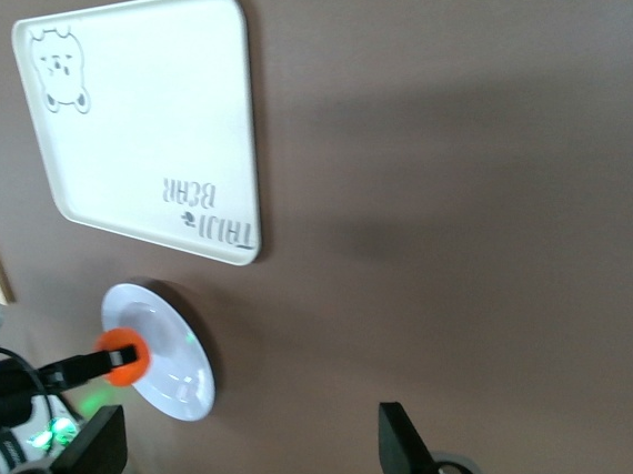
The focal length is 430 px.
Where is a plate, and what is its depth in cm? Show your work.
Location: (176, 384)
Endpoints: (124, 283), (196, 420)
Apparent size = √((196 − 124)² + (420 − 283)²) = 155 px
Actual size ≈ 21.5 cm
Depth = focal length × actual size / apparent size = 430 × 21.5 / 155 = 59.6 cm
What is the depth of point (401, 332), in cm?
39.9
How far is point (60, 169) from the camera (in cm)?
61.7
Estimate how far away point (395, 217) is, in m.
0.361
